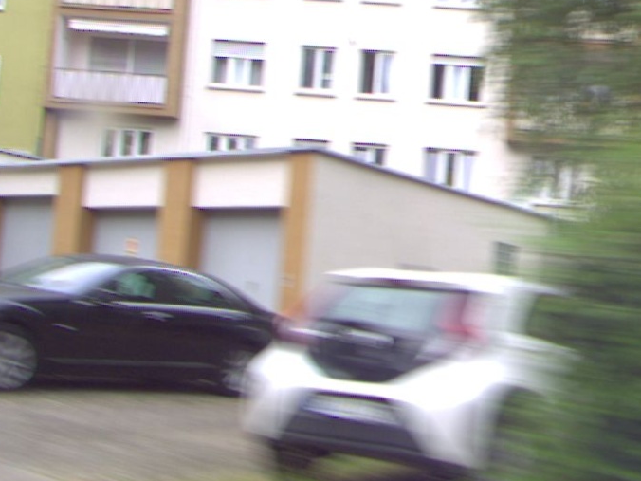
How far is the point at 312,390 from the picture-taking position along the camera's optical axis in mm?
5952

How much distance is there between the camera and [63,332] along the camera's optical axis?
1032 cm

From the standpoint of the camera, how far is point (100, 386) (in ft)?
38.9

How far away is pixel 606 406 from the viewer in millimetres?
3257

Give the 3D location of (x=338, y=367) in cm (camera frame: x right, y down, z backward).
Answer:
(13, 75, -587)

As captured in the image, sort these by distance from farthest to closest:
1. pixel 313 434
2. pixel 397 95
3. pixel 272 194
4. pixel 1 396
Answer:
pixel 397 95, pixel 272 194, pixel 1 396, pixel 313 434

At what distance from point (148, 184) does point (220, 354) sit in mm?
7896

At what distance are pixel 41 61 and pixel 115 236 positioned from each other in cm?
1266

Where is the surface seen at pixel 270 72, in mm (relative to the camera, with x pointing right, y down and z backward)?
(-1286, -4733, -29146)

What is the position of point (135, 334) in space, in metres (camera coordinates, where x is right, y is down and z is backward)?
(-1.96, 1.02, -11.06)

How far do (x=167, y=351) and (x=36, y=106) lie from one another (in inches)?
832

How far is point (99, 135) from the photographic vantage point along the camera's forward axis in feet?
99.6

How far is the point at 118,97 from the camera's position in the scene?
97.8ft

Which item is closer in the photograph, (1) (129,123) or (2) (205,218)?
(2) (205,218)

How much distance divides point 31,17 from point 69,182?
12353 mm

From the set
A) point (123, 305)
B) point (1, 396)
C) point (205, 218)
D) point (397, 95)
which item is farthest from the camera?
point (397, 95)

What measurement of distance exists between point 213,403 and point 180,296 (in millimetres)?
2067

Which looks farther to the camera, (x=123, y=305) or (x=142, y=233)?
(x=142, y=233)

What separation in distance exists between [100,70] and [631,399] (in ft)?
96.8

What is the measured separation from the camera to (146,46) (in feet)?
101

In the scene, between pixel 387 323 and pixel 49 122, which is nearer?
pixel 387 323

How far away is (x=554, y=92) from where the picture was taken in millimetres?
9922

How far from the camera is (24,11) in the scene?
3133cm
